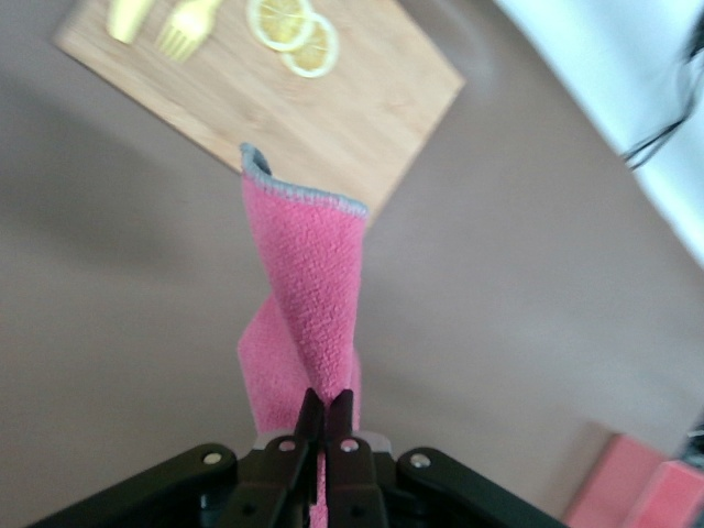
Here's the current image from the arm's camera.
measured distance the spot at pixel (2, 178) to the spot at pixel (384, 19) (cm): 39.1
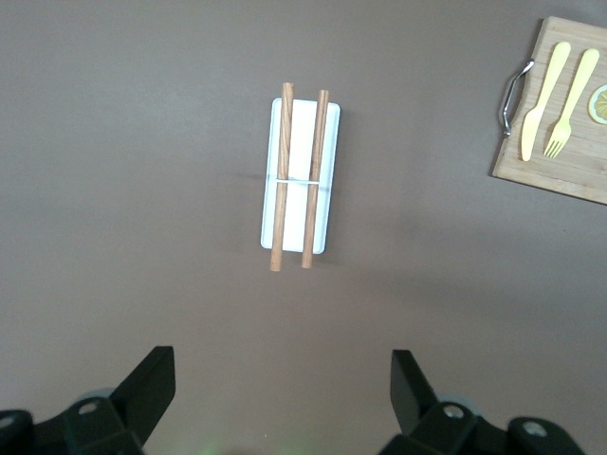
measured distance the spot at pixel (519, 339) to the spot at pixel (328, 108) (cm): 51.2
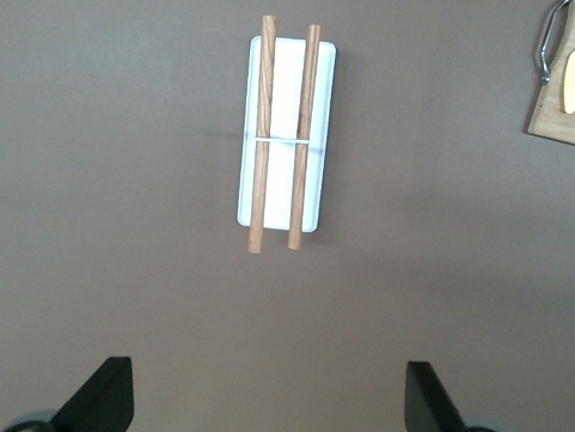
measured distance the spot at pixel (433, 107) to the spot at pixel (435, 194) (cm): 11.3
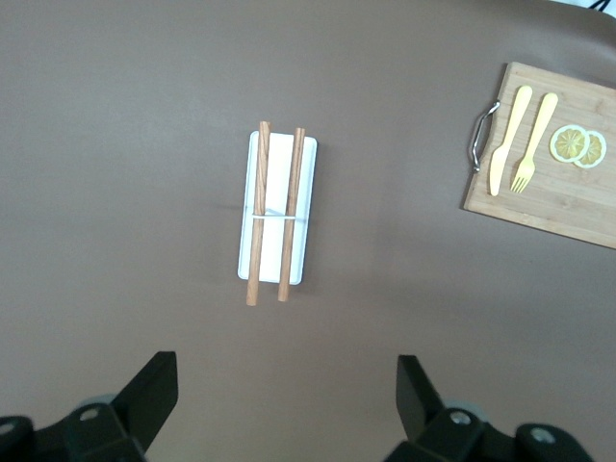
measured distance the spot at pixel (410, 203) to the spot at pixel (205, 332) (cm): 41.2
